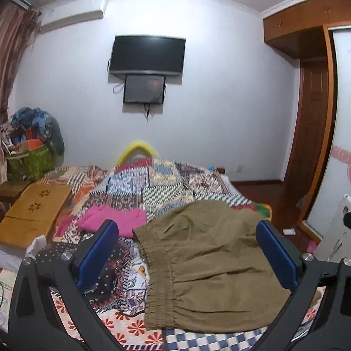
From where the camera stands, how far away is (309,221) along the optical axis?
1.10 meters

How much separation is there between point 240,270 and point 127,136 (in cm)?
156.4

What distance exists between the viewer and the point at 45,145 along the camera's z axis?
4.139ft

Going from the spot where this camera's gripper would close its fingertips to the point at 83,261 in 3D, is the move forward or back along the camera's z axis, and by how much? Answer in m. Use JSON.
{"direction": "back", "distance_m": 0.062}

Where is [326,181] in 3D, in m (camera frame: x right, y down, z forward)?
(1.230, 0.051, 0.945)

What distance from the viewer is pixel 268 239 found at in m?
0.09

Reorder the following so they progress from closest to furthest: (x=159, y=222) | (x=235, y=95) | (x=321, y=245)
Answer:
1. (x=159, y=222)
2. (x=321, y=245)
3. (x=235, y=95)

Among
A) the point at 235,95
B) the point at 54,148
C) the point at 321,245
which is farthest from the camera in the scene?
the point at 235,95

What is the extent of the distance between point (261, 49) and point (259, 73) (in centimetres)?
36.9

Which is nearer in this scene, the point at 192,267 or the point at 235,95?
the point at 192,267

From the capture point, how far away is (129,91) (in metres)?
1.37

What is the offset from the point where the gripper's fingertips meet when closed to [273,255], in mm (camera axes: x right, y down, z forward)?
(51, 16, -49)

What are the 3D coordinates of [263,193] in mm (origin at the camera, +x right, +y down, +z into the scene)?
(1123, 240, 1906)

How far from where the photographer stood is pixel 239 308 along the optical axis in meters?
0.19

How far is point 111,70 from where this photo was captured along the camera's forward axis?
1250 millimetres

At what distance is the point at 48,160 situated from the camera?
132.0 cm

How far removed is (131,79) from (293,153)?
2.23 metres

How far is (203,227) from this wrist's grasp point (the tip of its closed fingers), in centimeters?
37.3

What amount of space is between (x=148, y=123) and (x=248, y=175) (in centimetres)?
143.4

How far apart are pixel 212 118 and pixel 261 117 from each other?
0.69 metres

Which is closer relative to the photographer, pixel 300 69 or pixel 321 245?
pixel 321 245

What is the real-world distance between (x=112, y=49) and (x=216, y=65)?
42.81 inches

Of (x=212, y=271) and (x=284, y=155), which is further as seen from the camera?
(x=284, y=155)

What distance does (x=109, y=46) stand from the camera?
118.2 centimetres

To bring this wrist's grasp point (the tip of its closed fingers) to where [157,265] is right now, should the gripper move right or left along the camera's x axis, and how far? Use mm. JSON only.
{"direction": "left", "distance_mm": 52}

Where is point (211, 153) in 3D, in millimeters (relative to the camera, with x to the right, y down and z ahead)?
(398, -257, 1847)

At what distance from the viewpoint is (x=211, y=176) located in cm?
86.6
